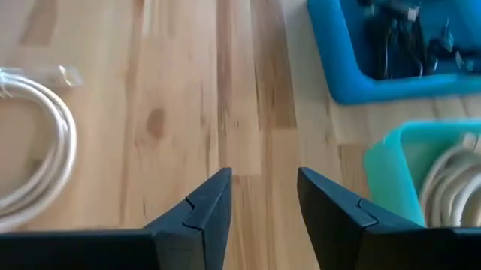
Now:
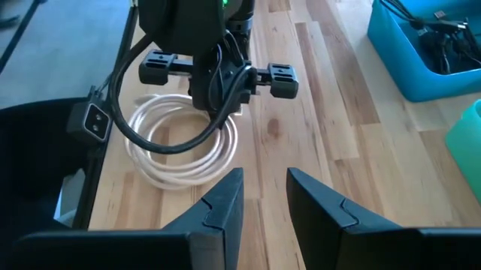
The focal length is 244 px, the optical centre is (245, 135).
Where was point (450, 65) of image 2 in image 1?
[389, 65]
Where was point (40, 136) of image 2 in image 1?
out of view
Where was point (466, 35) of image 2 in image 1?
[414, 27]
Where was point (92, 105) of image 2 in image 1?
out of view
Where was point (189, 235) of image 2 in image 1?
on the gripper
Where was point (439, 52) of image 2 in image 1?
[382, 44]
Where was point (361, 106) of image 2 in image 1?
[278, 102]
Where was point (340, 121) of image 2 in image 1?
[247, 121]
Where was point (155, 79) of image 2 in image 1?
moved
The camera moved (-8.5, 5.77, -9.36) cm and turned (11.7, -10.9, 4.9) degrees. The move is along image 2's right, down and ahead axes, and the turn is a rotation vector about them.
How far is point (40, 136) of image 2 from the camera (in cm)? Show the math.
Same point in image 1: out of view, so can't triangulate
Estimated depth ≈ 40.7 cm
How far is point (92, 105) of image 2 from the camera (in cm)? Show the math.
Same point in image 1: out of view, so can't triangulate
Estimated depth ≈ 34.6 cm
